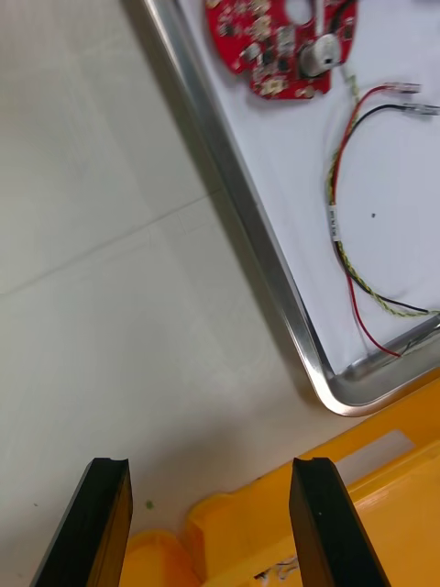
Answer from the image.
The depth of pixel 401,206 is 25 cm.
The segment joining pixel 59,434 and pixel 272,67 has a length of 26 cm.
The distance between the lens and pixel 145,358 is 24 cm.
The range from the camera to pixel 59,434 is 24 cm.
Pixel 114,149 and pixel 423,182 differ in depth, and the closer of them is pixel 114,149.
